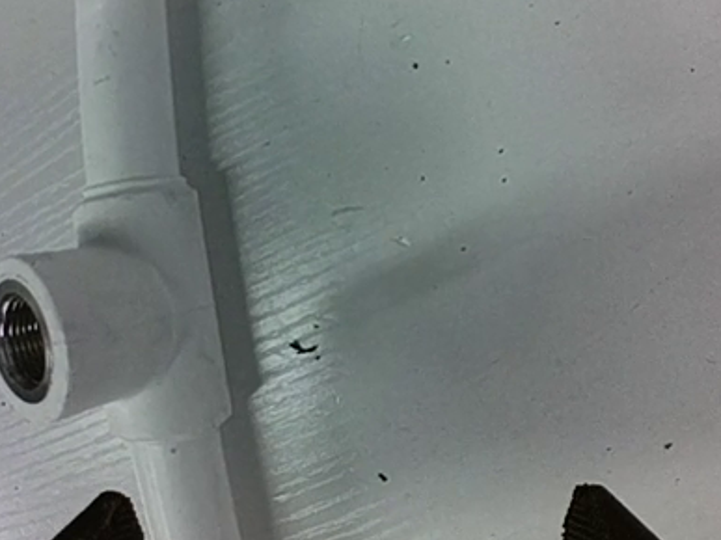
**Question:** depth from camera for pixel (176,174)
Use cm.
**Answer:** 15.4 cm.

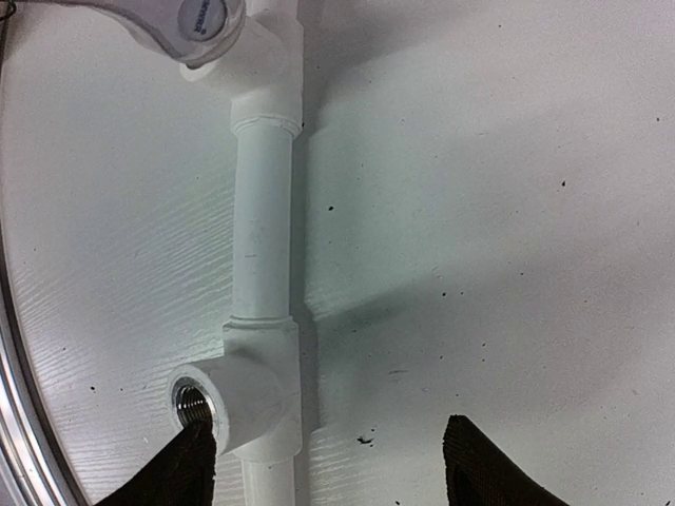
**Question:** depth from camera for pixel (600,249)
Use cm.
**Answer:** 15.5 cm.

